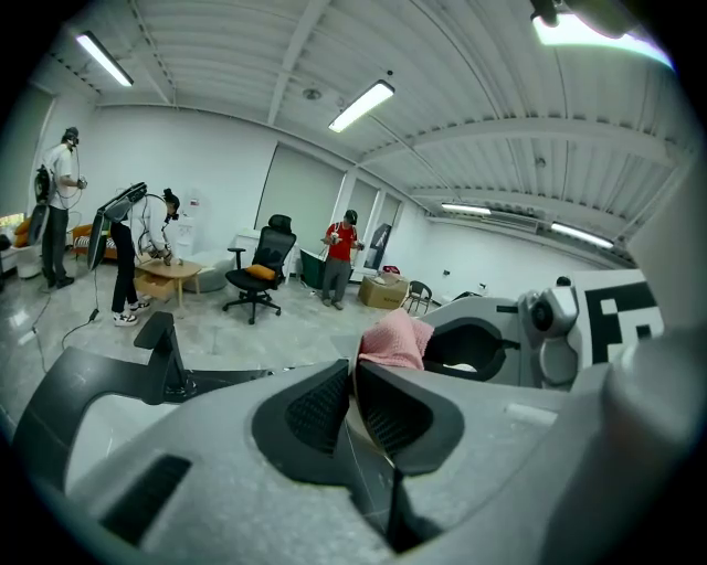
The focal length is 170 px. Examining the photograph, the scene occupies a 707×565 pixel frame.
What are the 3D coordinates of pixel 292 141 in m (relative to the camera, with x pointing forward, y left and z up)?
(2.513, 1.139, 2.515)

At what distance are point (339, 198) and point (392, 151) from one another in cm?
149.5

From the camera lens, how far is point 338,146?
276.0cm

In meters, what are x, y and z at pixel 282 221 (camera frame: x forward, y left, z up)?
(1.869, 0.854, 0.663)

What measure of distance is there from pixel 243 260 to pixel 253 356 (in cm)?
173.4

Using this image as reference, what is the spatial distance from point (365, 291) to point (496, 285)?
3334 millimetres

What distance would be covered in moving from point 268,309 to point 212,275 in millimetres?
862

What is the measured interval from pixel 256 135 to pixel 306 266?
256.9cm

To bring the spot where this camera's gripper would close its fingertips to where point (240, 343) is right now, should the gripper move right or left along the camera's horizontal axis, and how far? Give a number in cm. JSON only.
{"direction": "left", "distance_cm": 104.0}

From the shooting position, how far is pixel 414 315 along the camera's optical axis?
3355 millimetres

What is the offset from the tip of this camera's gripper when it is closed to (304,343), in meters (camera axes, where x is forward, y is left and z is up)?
(1.507, 0.513, -0.649)

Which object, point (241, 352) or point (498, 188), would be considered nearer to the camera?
point (241, 352)

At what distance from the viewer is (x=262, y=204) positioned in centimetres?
273.4

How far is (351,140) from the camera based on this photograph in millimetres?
2573

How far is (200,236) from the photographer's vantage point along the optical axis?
2.178 meters

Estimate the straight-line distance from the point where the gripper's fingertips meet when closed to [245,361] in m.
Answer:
1.514

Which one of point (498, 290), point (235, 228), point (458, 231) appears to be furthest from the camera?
point (458, 231)

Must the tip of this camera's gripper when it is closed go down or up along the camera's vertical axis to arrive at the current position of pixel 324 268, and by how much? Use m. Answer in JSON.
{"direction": "up", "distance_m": 0.188}

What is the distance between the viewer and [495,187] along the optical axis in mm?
2315

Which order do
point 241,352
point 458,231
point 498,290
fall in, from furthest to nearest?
point 458,231
point 498,290
point 241,352

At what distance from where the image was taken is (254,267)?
67.03 inches

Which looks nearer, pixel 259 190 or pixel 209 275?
pixel 209 275

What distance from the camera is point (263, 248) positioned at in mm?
1908

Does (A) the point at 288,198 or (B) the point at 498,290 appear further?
(B) the point at 498,290

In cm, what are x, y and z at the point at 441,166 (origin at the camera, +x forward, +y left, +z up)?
(248.4, -158.9, 199.2)

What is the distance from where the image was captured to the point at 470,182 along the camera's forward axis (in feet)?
8.586

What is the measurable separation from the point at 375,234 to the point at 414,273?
6.600 ft
